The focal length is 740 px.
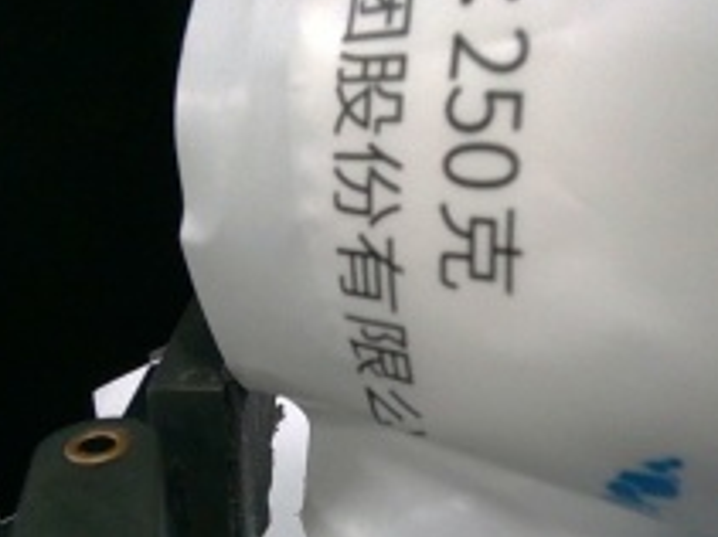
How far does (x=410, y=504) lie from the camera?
0.08 meters

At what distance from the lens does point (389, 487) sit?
7.6 cm

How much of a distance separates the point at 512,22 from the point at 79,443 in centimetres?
5.5

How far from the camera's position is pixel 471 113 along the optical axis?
2.11 inches

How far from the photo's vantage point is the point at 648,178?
0.160 ft

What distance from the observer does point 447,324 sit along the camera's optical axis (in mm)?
59

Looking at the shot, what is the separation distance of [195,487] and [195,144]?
0.04 meters

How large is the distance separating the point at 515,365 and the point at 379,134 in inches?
0.81

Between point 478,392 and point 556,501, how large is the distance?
0.02 meters

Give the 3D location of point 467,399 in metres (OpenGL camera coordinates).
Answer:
(0.009, -0.011, -0.061)

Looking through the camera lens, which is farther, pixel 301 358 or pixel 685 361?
pixel 301 358

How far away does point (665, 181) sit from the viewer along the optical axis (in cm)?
4.8

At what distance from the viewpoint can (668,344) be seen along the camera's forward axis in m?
0.05

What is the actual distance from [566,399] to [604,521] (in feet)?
0.06

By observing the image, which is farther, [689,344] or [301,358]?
[301,358]

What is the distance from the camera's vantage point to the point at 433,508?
74 mm

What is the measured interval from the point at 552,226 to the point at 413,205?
0.035ft

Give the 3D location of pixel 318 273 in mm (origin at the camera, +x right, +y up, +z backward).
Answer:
(-4, 0, -64)

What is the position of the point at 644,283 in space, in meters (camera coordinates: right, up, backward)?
(0.019, -0.001, -0.051)

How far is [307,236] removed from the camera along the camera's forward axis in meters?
0.06
